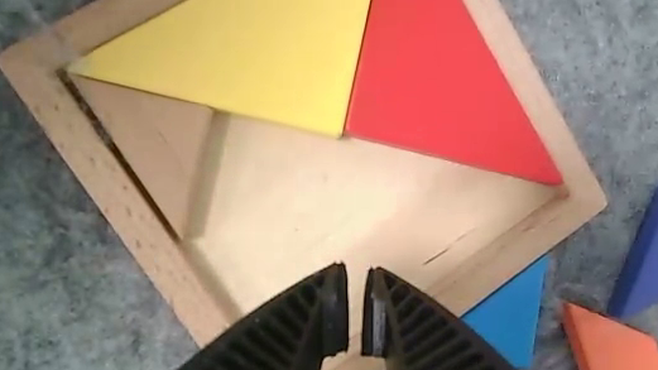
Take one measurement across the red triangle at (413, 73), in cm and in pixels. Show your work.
Real span ≈ 4.6 cm
Edges: (347, 111), (481, 35)
Span in pixels = √((481 - 347)² + (111 - 35)²) = 154 px
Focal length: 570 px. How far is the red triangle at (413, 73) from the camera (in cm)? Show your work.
Distance = focal length · real span / span in pixels = 570 · 4.6 / 154 = 17.0 cm
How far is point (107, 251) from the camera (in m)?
0.15
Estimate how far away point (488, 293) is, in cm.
16.6
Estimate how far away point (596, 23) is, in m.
0.19
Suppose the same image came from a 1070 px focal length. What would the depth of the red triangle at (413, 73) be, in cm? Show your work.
Distance = focal length · real span / span in pixels = 1070 · 4.6 / 154 = 32.0 cm
